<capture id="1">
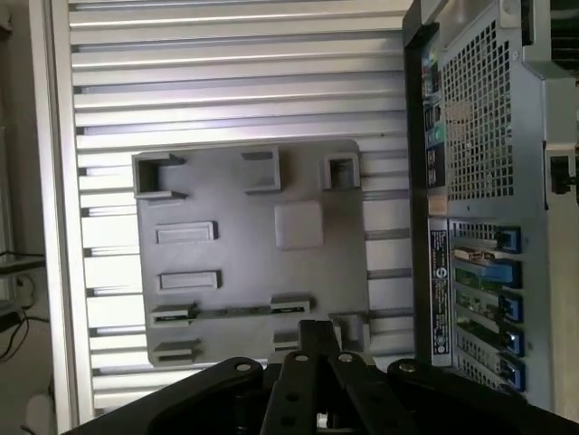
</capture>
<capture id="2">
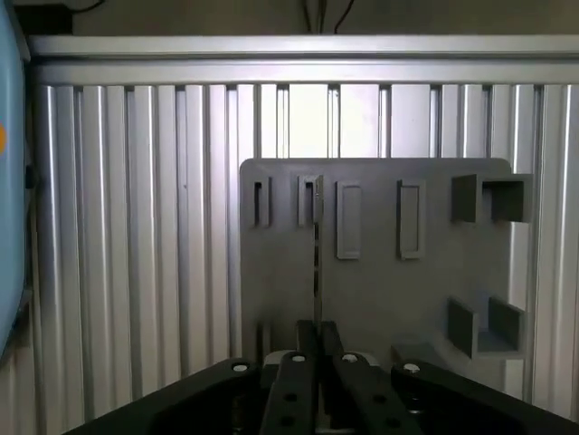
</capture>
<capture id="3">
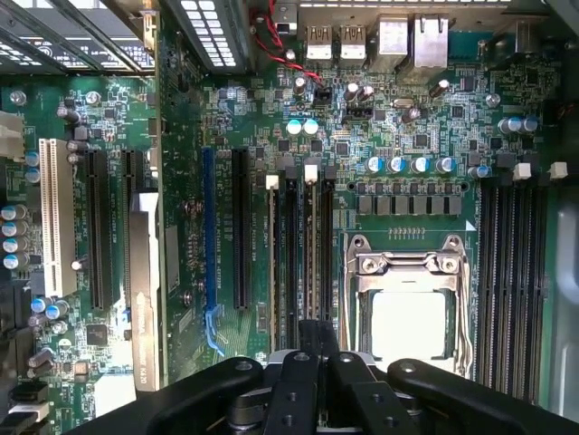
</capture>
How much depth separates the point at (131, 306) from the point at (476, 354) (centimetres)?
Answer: 7.5 centimeters
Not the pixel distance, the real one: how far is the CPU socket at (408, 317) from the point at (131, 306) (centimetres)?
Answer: 14.8 centimeters
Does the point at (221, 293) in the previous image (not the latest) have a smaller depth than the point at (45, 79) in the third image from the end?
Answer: yes
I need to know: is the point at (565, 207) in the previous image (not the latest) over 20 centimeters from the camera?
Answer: yes
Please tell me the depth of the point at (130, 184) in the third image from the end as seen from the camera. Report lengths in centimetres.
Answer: 34.9 centimeters
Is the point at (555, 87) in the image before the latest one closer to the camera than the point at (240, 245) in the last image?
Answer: no
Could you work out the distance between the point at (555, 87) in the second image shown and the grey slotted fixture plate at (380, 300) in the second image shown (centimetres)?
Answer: 21.5 centimeters
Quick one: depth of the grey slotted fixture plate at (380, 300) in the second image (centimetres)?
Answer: 27.4 centimeters
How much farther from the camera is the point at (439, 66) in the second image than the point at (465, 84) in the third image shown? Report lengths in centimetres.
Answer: 7.1 centimeters
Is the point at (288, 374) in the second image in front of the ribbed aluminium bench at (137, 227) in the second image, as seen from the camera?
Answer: yes
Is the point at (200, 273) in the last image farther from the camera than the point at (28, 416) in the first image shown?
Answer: no
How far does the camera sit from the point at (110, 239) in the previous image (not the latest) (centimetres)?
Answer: 28.1 centimeters
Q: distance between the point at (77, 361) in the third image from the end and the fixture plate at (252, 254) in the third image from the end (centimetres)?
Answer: 20.6 centimeters
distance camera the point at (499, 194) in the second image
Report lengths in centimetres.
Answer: 25.9 centimeters
